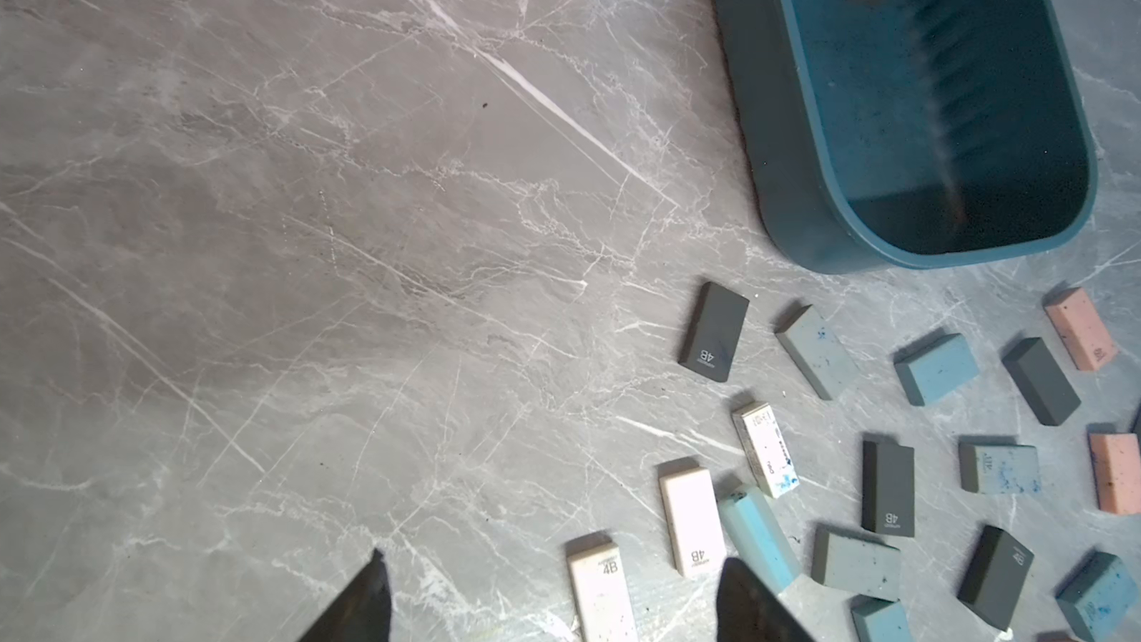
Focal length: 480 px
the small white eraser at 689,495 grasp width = 1 inch.
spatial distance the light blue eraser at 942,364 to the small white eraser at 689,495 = 7 inches.
